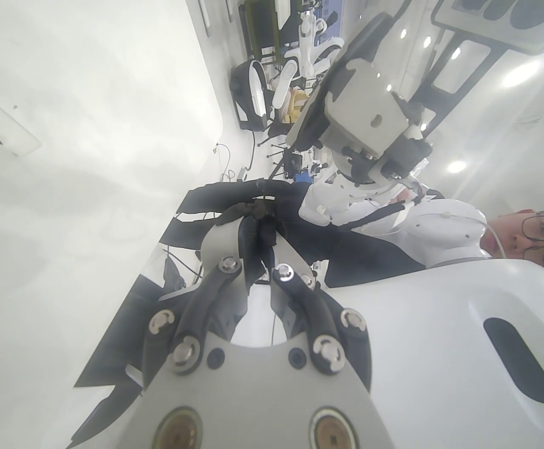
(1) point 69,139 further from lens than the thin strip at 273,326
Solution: no
